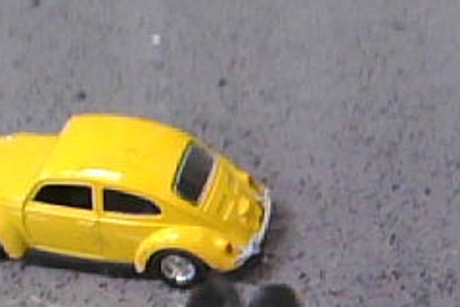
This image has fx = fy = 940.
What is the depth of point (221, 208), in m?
0.301
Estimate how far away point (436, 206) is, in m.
0.331
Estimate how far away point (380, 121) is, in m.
0.373
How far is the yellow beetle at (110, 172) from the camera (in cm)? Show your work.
Physical size: about 4.8 cm
Edge pixels: (98, 260), (119, 115)
Apparent size = sqrt((119 - 98)^2 + (260 - 115)^2) = 147 px
Distance from the camera = focal length * physical size / apparent size = 940 * 4.8 / 147 = 30.7 cm
